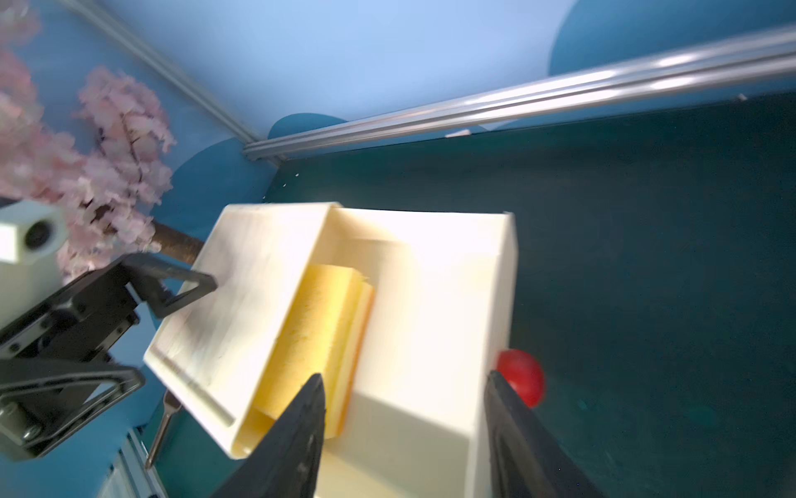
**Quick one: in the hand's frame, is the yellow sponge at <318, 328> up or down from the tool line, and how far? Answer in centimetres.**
down 8.0

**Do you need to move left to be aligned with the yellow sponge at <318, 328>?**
Yes

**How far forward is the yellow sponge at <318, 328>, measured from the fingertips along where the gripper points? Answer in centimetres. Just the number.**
11.1

